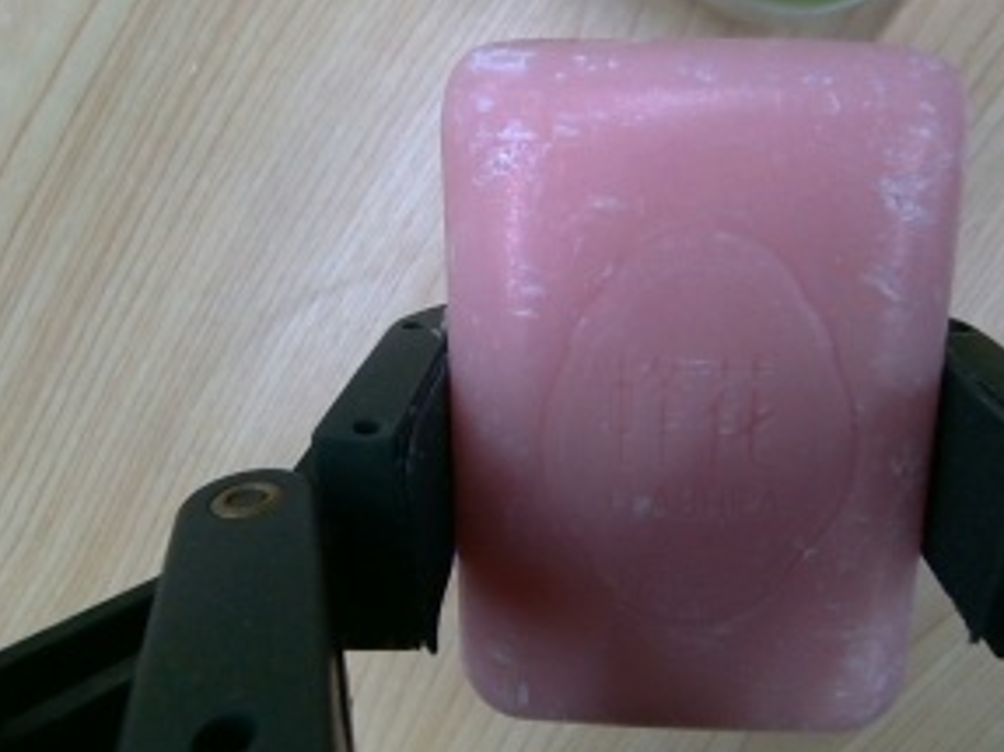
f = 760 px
Side to side, the width of the pink soap bar is about 4.9 centimeters.
The length of the pink soap bar is about 7.1 centimeters.
Measured from the camera, the pink soap bar is 7.3 centimeters away.
